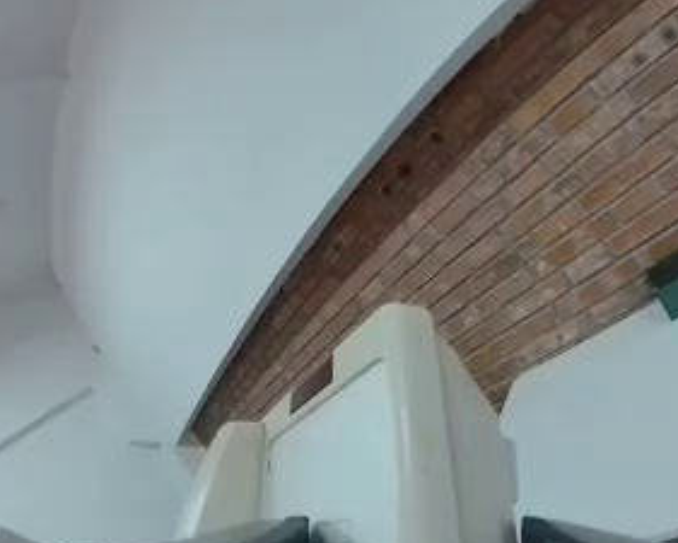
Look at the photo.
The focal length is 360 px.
Operator: Measure the surface at (655, 78) to the surface at (401, 392), straight line. (in cm)
Robot: 89.4 cm
Operator: How far back from the lens is the surface at (218, 317) in cm?
Robot: 143.5 cm
Operator: How far is the surface at (401, 392) from me, looking through this camera in cm?
Robot: 8.6 cm
